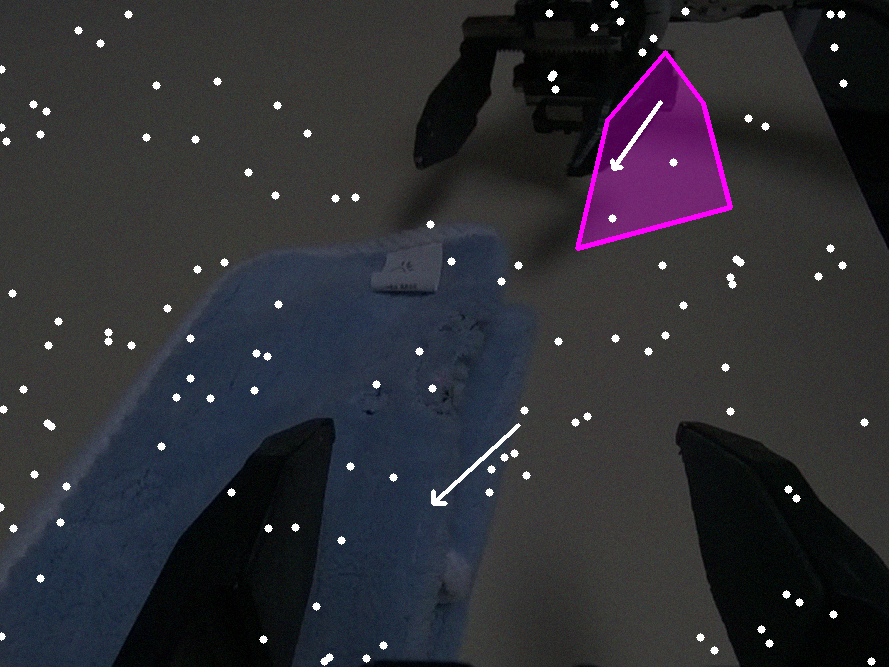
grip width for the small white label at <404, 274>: 2.6 cm
